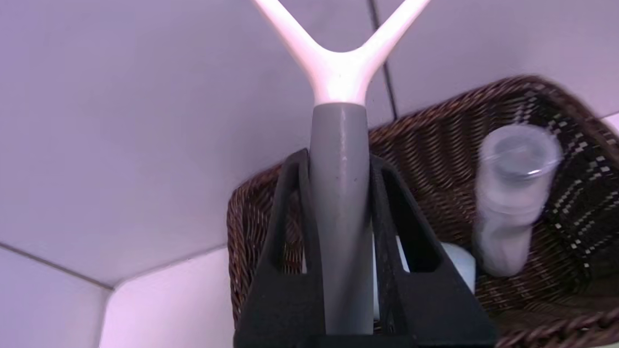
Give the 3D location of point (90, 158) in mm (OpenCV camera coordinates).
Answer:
(-176, -13, 286)

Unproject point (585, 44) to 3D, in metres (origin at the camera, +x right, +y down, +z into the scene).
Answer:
(0.222, -0.104, 0.282)

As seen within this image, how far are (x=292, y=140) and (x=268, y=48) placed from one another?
0.300 feet

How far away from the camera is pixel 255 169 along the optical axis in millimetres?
331

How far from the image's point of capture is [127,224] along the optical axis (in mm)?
363

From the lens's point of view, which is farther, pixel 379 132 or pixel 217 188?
pixel 217 188

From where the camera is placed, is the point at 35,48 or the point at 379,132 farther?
the point at 379,132

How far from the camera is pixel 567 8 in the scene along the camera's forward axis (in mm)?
253

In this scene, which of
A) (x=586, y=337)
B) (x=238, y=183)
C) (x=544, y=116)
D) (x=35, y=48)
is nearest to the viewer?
(x=586, y=337)

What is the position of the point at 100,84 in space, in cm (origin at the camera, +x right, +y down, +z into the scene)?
(-14.0, -6.0, 23.8)

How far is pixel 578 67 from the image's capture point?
300mm

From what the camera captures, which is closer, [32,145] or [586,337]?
[586,337]

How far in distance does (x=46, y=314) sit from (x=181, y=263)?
0.464ft

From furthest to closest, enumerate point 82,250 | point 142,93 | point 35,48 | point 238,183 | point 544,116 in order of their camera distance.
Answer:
1. point 82,250
2. point 238,183
3. point 544,116
4. point 142,93
5. point 35,48

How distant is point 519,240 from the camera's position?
0.25m

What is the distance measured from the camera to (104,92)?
24.3 cm

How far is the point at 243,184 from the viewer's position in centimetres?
32.9

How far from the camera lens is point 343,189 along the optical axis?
113 mm

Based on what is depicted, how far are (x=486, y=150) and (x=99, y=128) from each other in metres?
0.27

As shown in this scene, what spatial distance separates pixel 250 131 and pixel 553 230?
0.28 meters

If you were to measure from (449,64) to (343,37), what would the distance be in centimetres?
9.1

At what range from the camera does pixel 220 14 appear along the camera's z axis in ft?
0.71

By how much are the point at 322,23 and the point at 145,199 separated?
231 millimetres
